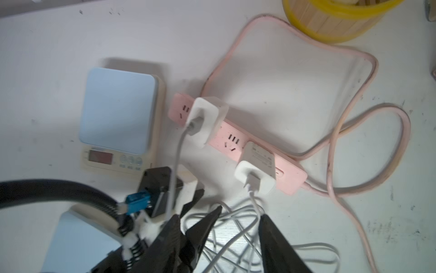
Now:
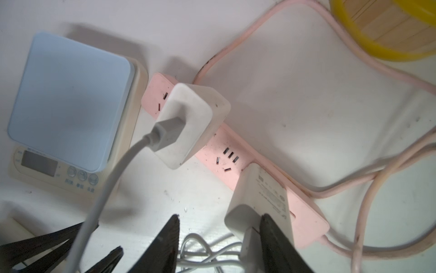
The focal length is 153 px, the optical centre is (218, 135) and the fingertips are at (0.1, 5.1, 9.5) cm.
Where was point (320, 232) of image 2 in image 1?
[302, 180]
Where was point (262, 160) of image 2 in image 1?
[255, 139]
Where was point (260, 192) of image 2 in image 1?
[253, 155]
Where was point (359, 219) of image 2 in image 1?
[328, 160]
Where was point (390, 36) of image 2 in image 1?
[325, 30]
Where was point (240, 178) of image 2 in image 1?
[242, 153]
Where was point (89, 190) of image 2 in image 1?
[137, 169]
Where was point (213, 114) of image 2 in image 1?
[219, 111]
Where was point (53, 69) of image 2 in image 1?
[105, 90]
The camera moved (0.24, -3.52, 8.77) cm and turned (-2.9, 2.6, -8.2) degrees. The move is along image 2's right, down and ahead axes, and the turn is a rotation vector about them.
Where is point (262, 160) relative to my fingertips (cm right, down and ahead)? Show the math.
In image 1: (255, 139)
Lens distortion: small, but non-square pixels can throw off triangulation
Depth by eye ≈ 14.8 cm
Right of the camera = (x - centre x) · depth / focal length = (262 - 218) · 14.8 / 153 = 4.3 cm
Down from the camera = (y - centre y) · depth / focal length = (160 - 135) · 14.8 / 153 = 2.4 cm
Offset = (right, down, depth) - fingertips = (4.3, 2.4, 14.8) - (0.1, 5.1, 9.5) = (4.2, -2.7, 5.3) cm
Between the fingers? no
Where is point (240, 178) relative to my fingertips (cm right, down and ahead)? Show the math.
In image 1: (242, 153)
Lens distortion: small, but non-square pixels can throw off triangulation
Depth by eye ≈ 13.6 cm
Right of the camera ≈ 2.0 cm
Down from the camera ≈ 3.5 cm
Offset = (right, down, depth) - fingertips = (2.0, 3.5, 13.6) - (0.1, 5.1, 9.5) = (1.9, -1.6, 4.1) cm
Between the fingers? no
